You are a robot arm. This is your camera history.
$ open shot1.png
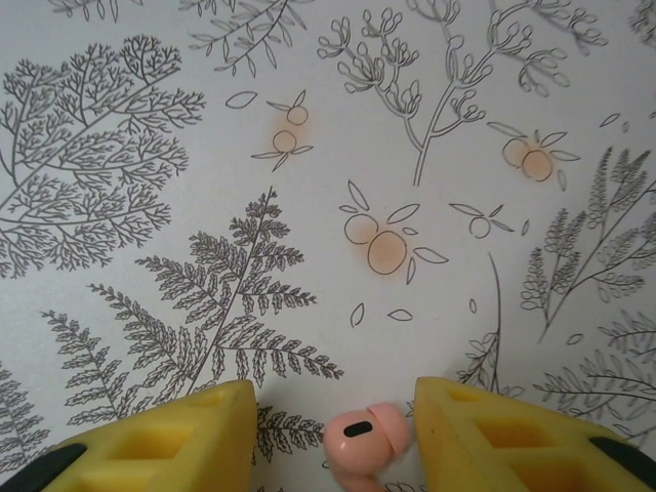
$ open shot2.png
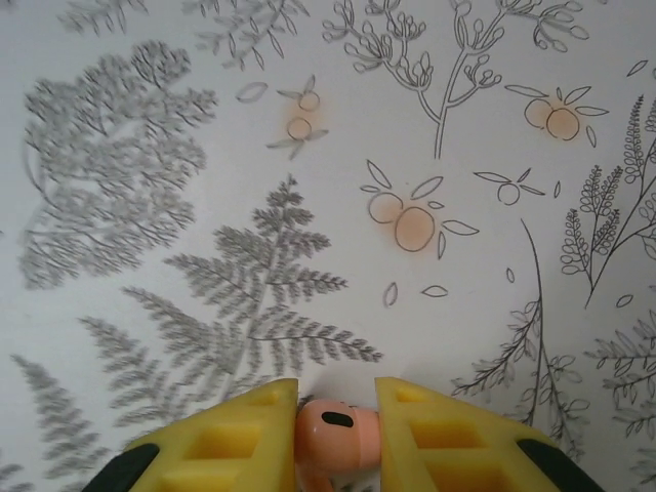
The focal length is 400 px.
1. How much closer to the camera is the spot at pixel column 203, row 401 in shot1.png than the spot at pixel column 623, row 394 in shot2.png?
0.027 m.
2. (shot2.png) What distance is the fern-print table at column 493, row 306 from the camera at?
0.110 m.
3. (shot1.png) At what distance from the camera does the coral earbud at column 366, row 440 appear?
0.098 m.
